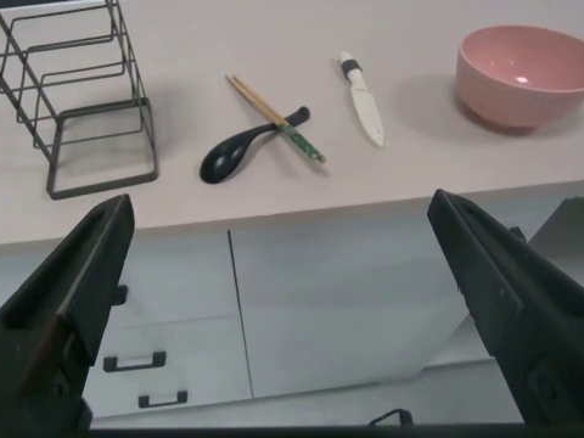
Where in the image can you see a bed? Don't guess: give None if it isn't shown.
None
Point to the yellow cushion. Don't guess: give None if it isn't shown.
None
How much distance separates the camera from the spoon at pixel (230, 153)? Reply in plain English. Don't guess: give None if it isn't shown.
Its depth is about 40.3 centimetres.
Is the separation between point (97, 172) and the camera under 20 centimetres? Reply YES or NO.
NO
